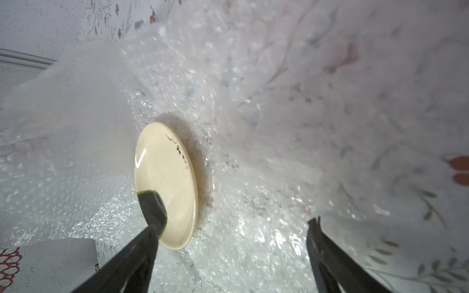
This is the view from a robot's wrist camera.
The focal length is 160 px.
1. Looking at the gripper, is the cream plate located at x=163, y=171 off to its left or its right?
left
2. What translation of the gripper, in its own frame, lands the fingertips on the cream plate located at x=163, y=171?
9.8 cm to the left / 4.7 cm down / 12.5 cm forward
